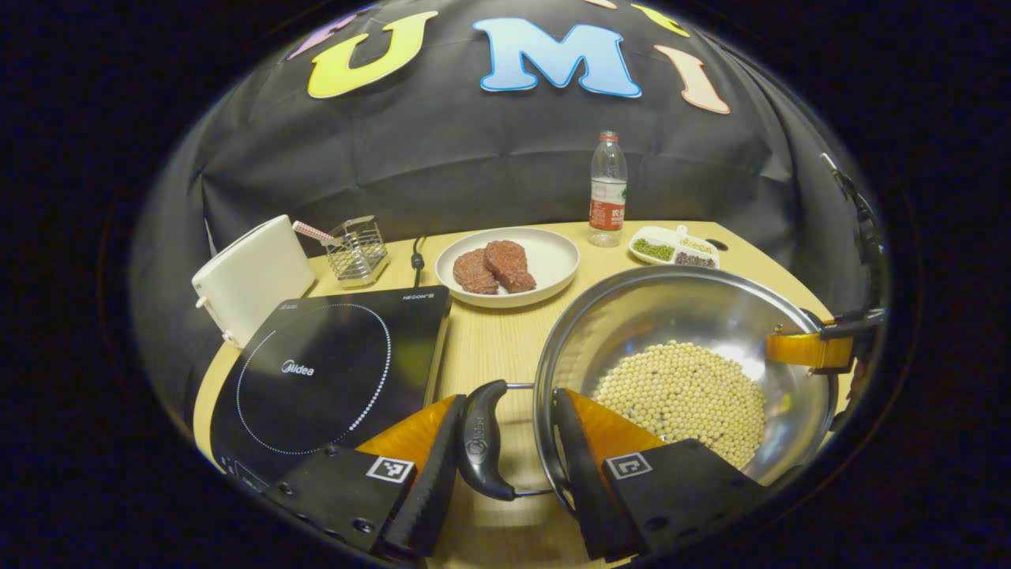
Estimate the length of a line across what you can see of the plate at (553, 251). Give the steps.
Actual span ~ 20.6 cm
Edges: (435, 267), (576, 267)
Apparent span = 576 - 435 = 141 px
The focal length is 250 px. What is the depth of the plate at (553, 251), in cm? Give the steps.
Distance = focal length * actual span / apparent span = 250 * 20.6 / 141 = 36.5 cm
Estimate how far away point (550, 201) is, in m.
0.512
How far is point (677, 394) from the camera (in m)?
0.165
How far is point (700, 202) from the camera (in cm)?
48.2
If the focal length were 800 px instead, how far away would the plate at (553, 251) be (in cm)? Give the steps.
Distance = focal length * actual span / apparent span = 800 * 20.6 / 141 = 116.9 cm
